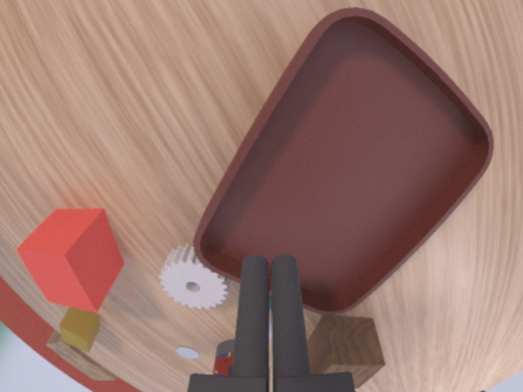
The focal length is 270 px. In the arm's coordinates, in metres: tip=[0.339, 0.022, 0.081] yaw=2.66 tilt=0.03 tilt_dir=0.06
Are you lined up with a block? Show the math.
Block: at (74, 258)
Where the gripper would land: (271, 215)
Error right in the picture: about -0.114 m
Error up in the picture: about -0.003 m
Picture right, in the arm's axes = (cos(yaw), sin(yaw)) = (cos(2.66), sin(2.66)) = (-0.886, 0.463)
Picture up, in the arm's axes = (-sin(yaw), cos(yaw)) = (-0.463, -0.886)
Move = error right * picture right + error up * picture up = -0.114 * (-0.886, 0.463) + (-0.003) * (-0.463, -0.886) = (0.102, -0.050) m
New position = tip + move = (0.339, 0.022) + (0.102, -0.050) = (0.441, -0.028) m
Length of the move = sqrt(0.102^2 + (-0.050)^2) = 0.114 m
Lined up (within 0.02 m)? 0.114 >= 0.02, so no
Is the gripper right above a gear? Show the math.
Gear: at (196, 271)
Where the gripper would land: (271, 215)
Error right in the picture: about -0.049 m
Error up in the picture: about -0.034 m
Picture right, in the arm's axes = (cos(yaw), sin(yaw)) = (cos(2.66), sin(2.66)) = (-0.886, 0.463)
Picture up, in the arm's axes = (-sin(yaw), cos(yaw)) = (-0.463, -0.886)
Move = error right * picture right + error up * picture up = -0.049 * (-0.886, 0.463) + (-0.034) * (-0.463, -0.886) = (0.059, 0.007) m
New position = tip + move = (0.339, 0.022) + (0.059, 0.007) = (0.398, 0.029) m
Length of the move = sqrt(0.059^2 + 0.007^2) = 0.059 m
Lined up (within 0.02 m)? 0.059 >= 0.02, so no
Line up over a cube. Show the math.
Cube: at (80, 328)
Where the gripper would land: (271, 215)
Error right in the picture: about -0.193 m
Error up in the picture: about -0.121 m
Picture right, in the arm's axes = (cos(yaw), sin(yaw)) = (cos(2.66), sin(2.66)) = (-0.886, 0.463)
Picture up, in the arm's axes = (-sin(yaw), cos(yaw)) = (-0.463, -0.886)
Move = error right * picture right + error up * picture up = -0.193 * (-0.886, 0.463) + (-0.121) * (-0.463, -0.886) = (0.227, 0.018) m
New position = tip + move = (0.339, 0.022) + (0.227, 0.018) = (0.566, 0.040) m
Length of the move = sqrt(0.227^2 + 0.018^2) = 0.228 m
Lined up before moving (within 0.02 m)? 0.228 >= 0.02, so no
